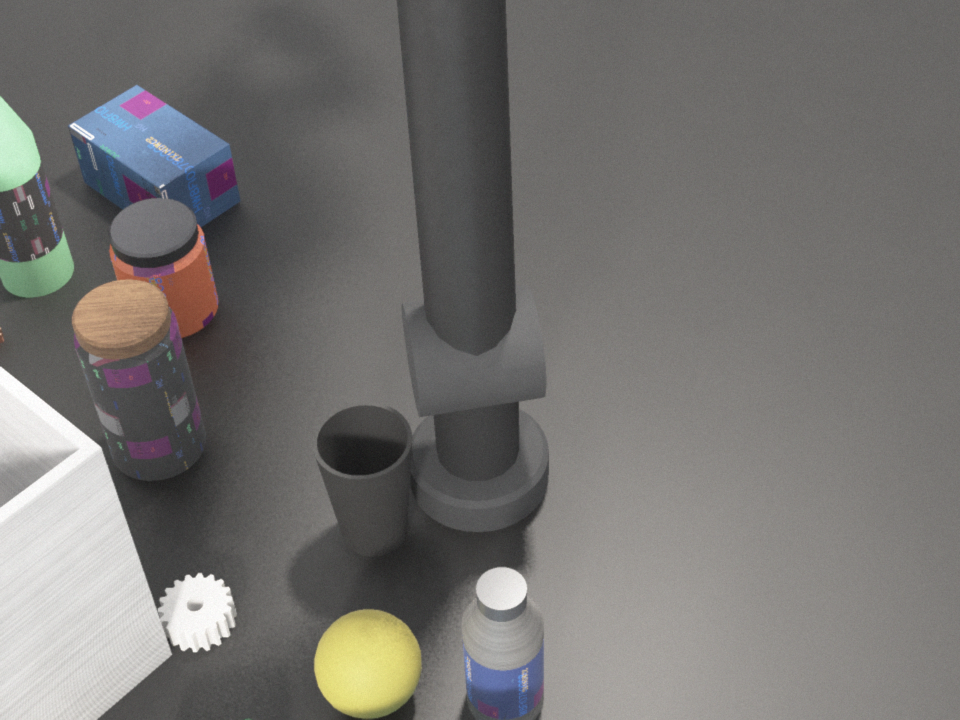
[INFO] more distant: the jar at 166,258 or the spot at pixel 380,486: the jar at 166,258
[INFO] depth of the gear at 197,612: 101 cm
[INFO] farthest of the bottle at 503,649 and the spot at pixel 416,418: the spot at pixel 416,418
